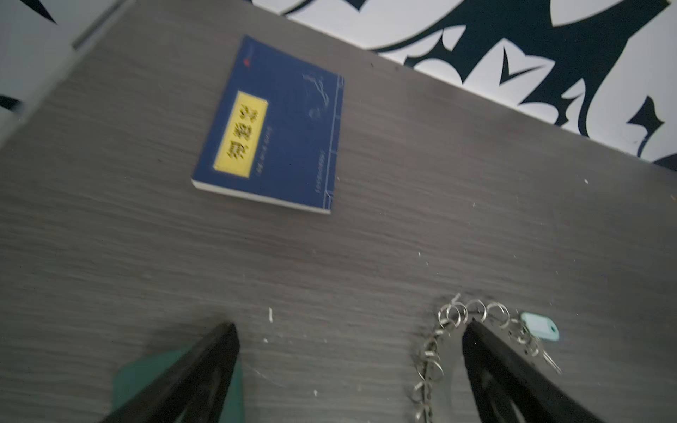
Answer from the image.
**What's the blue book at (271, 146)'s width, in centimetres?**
13.0

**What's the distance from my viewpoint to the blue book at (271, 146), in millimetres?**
249

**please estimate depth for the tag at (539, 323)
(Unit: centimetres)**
27.0

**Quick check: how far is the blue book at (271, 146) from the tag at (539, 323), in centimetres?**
35.3

